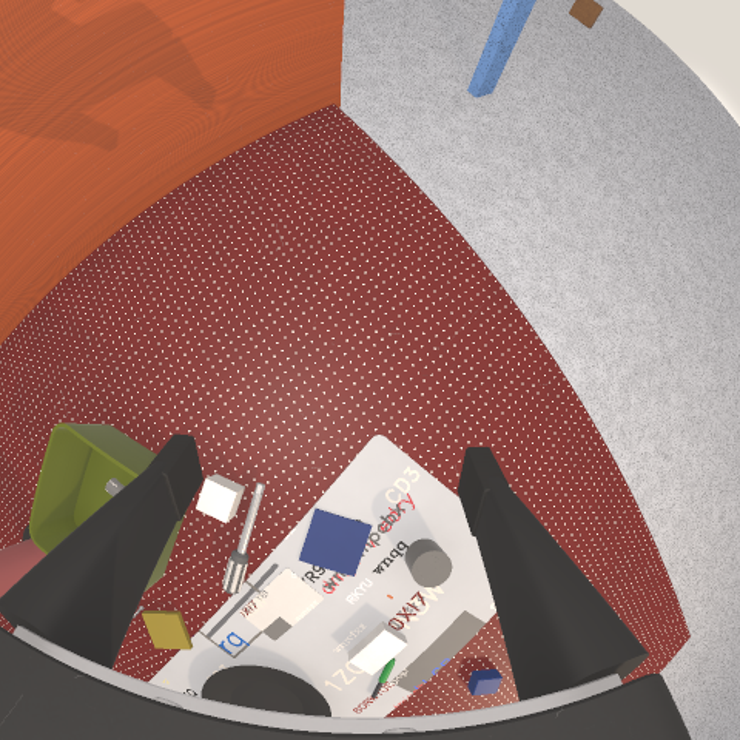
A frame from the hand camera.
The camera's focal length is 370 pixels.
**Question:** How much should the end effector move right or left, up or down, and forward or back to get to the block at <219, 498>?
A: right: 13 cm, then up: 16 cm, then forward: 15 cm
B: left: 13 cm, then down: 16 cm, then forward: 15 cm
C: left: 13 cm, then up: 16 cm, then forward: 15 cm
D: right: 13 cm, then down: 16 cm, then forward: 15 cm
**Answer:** B: left: 13 cm, then down: 16 cm, then forward: 15 cm

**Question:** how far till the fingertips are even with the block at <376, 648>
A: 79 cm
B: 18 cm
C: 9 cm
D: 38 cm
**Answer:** C: 9 cm

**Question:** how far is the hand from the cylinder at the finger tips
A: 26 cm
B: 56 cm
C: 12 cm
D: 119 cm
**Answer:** A: 26 cm

